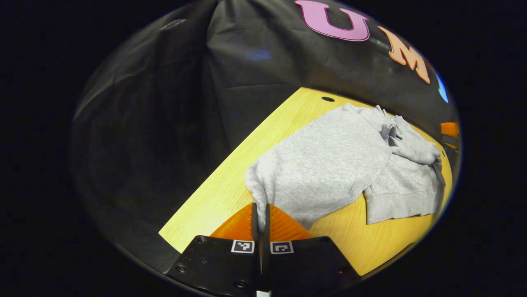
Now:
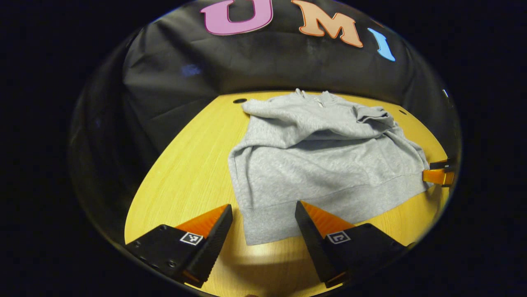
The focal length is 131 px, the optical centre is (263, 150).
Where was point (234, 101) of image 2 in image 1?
[322, 98]
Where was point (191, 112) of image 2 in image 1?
[271, 94]
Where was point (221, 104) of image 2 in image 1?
[309, 97]
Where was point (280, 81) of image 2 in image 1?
[362, 92]
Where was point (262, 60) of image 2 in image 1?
[353, 69]
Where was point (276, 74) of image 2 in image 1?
[361, 85]
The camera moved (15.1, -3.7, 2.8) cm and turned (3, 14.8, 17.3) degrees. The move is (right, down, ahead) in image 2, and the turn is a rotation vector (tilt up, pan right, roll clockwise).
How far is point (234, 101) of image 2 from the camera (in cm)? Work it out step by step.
Match in image 1: (322, 98)
Lens distortion: too large to triangulate
Depth ≈ 47.0 cm
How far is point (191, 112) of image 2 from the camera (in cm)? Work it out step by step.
Match in image 1: (271, 94)
Lens distortion: too large to triangulate
Depth ≈ 53.8 cm
